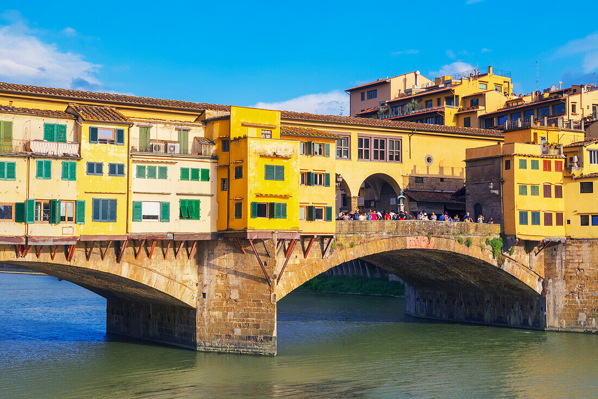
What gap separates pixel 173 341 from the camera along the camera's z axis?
42.3 metres

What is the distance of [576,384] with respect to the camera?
3600 cm

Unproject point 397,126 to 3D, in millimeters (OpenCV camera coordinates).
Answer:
(7445, -5497, 54406)

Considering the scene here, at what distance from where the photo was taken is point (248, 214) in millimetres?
38844

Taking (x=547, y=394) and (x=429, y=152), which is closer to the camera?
(x=547, y=394)

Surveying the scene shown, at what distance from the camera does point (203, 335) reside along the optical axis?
39844 millimetres

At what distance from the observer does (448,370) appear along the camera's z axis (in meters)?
38.8

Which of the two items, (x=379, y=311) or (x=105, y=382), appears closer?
(x=105, y=382)

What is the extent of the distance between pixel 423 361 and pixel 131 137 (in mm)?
20595

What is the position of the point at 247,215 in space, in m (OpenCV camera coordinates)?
(-2.77, 0.85, 38.81)

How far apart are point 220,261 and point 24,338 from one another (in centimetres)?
1481

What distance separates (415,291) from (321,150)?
22231 mm

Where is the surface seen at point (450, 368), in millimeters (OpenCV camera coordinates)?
(8294, 9232, 39500)

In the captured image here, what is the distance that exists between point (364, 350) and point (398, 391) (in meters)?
9.59

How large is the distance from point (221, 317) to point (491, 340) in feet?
63.8

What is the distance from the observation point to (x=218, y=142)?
4069 cm

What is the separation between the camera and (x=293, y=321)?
5484cm

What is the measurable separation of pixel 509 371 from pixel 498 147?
1819cm

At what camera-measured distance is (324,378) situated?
3578 cm

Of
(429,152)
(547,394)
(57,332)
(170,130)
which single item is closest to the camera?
(547,394)

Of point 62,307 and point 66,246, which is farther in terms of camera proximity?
point 62,307

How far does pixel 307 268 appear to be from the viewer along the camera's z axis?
42656 mm

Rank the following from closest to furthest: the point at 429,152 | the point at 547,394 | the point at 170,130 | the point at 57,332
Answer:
the point at 547,394
the point at 170,130
the point at 57,332
the point at 429,152
